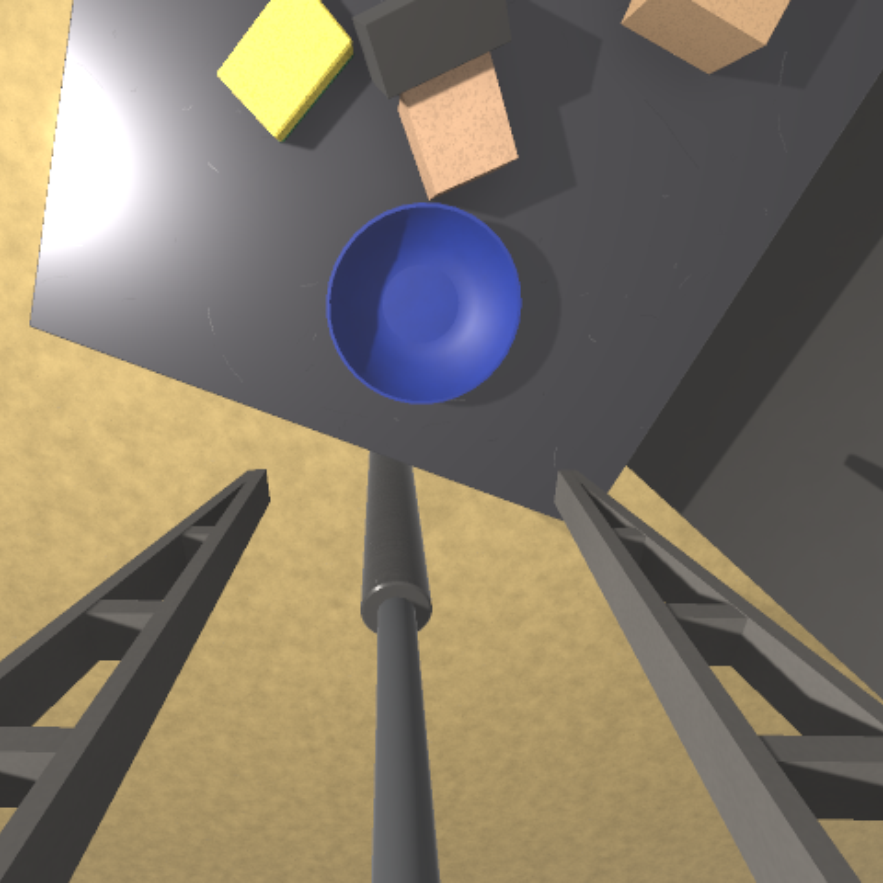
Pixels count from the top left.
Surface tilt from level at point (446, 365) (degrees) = 42
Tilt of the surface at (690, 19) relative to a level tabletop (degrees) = 90
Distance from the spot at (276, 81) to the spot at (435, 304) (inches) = 8.6
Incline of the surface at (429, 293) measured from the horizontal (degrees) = 0
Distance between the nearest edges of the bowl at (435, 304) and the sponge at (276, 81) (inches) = 3.8
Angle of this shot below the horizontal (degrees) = 66
